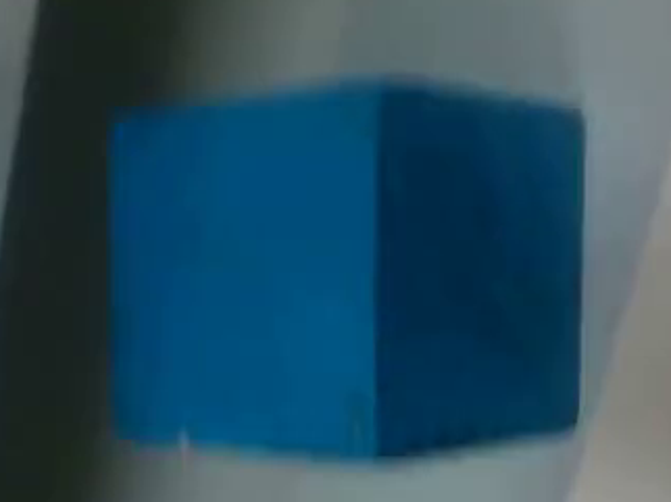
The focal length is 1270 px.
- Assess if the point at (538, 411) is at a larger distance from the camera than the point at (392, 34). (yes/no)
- No
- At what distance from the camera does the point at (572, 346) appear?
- 21.1 centimeters
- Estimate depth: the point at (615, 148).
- 21.3 centimeters
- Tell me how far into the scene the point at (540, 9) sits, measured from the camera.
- 22.5 centimeters
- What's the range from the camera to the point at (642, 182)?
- 20.9 centimeters
